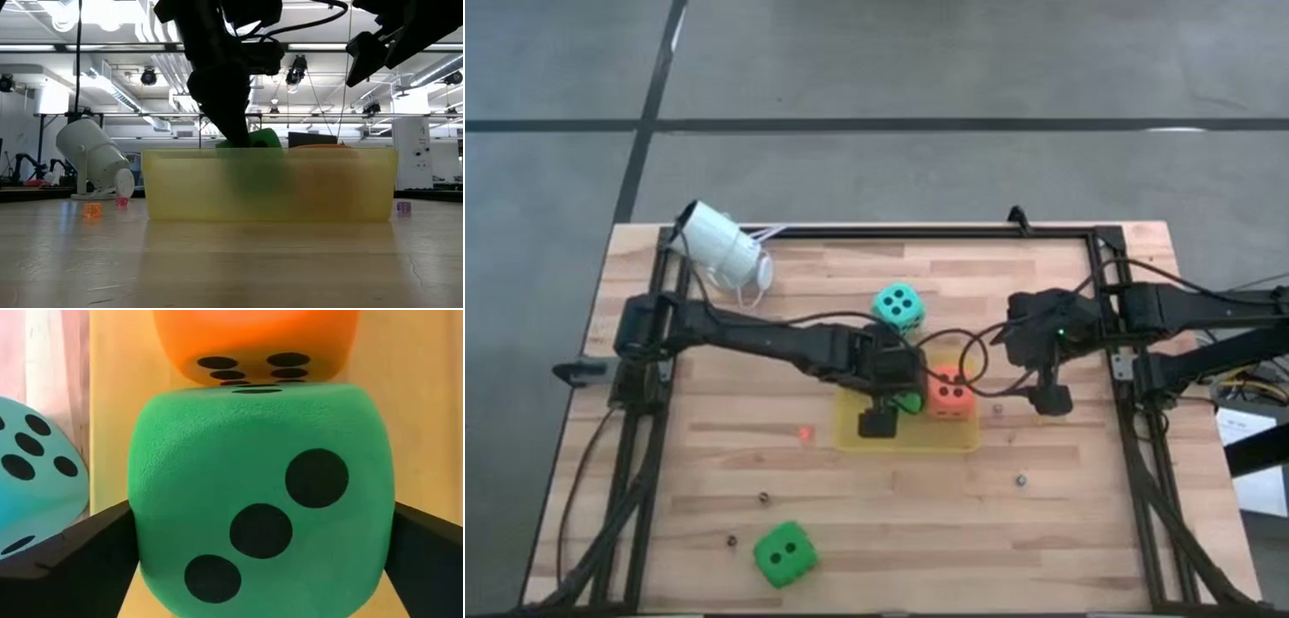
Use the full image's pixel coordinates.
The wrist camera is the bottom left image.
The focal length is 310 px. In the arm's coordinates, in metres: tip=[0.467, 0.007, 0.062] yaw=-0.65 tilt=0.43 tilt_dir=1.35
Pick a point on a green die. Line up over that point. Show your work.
Green die: at (261, 492)
Where the gripper would land: (259, 505)
Offset right in the picture ≈ 0.003 m
Offset up in the picture ≈ 0.007 m
Picture right, in the arm's axes = (cos(yaw), sin(yaw)) = (cos(-0.65), sin(-0.65)) = (0.796, -0.605)
Picture up, in the arm's axes = (-sin(yaw), cos(yaw)) = (0.605, 0.796)
Move = offset right * picture right + offset up * picture up = 0.003 * (0.796, -0.605) + 0.007 * (0.605, 0.796) = (0.007, 0.004) m
New position = tip + move = (0.467, 0.007) + (0.007, 0.004) = (0.474, 0.011) m
Length of the move = sqrt(0.007^2 + 0.004^2) = 0.008 m
Lined up already (within 0.02 m)? 0.008 < 0.02, so yes
